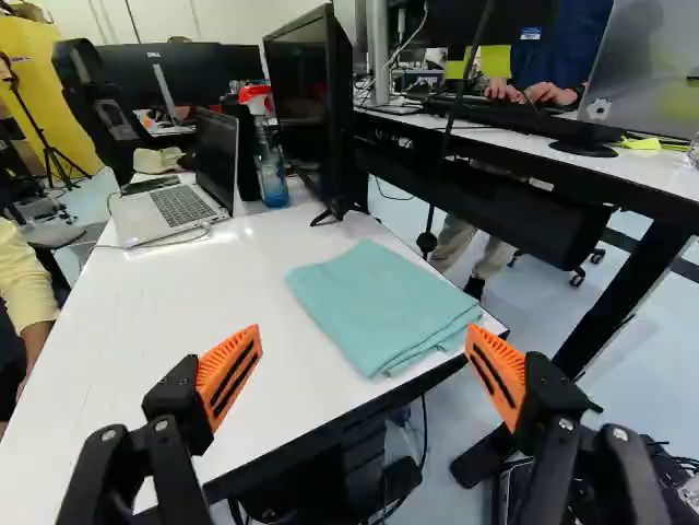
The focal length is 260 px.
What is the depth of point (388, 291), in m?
0.418
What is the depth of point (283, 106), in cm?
67.5
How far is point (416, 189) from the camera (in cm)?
68.4
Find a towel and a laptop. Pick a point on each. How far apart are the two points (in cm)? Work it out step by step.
Towel: at (389, 312), depth ≈ 37.9 cm
Laptop: at (164, 212), depth ≈ 64.8 cm
Difference in the image plane ≈ 56.8 cm
Depth difference = 64.8 - 37.9 = 26.9 cm
Straight-line distance = sqrt(difference in the image plane^2 + depth difference^2) = sqrt(56.8^2 + 26.9^2) = 62.8 cm
